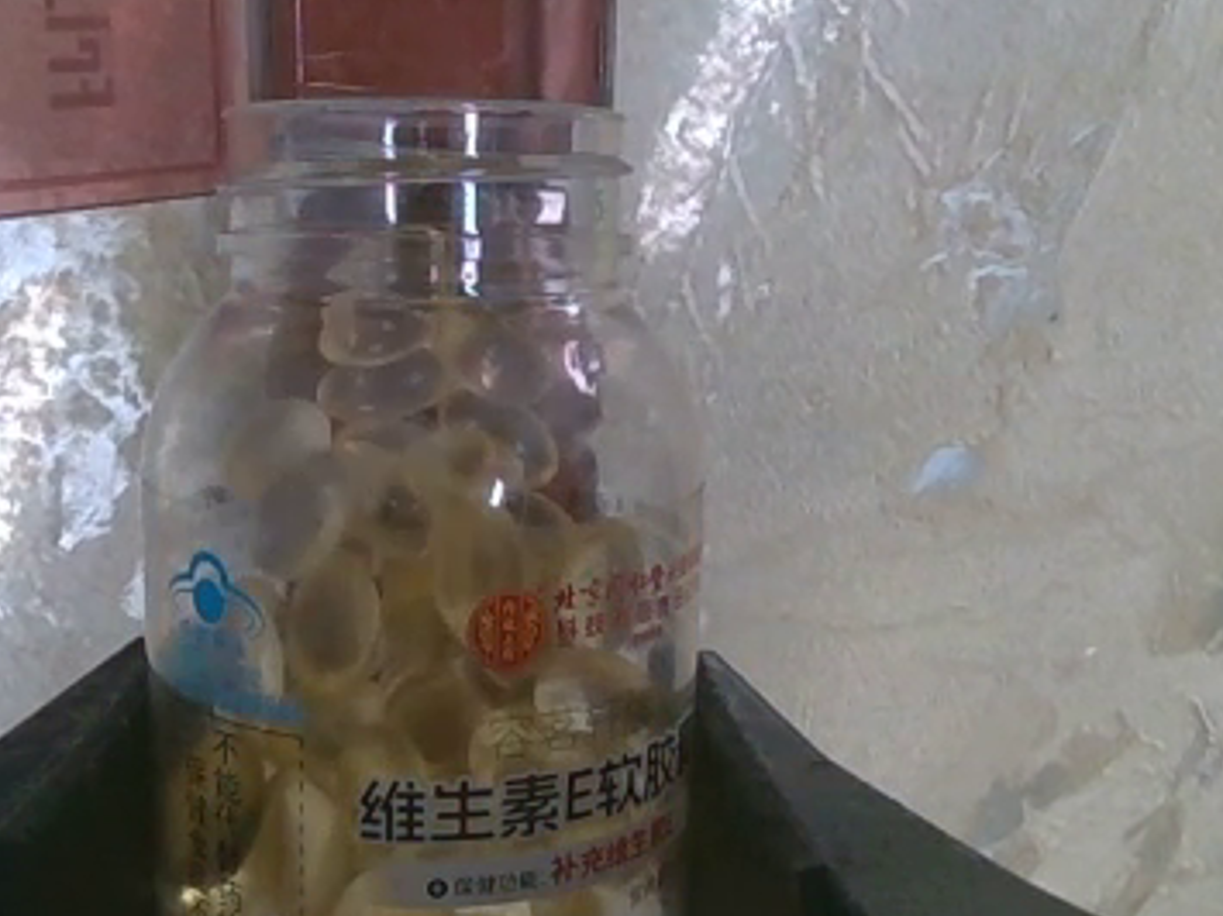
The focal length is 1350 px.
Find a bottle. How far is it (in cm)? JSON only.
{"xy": [425, 473], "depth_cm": 10.4}
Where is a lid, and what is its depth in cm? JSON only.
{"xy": [49, 53], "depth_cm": 12.6}
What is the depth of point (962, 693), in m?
0.203
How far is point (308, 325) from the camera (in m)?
0.108
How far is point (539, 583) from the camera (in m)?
0.105
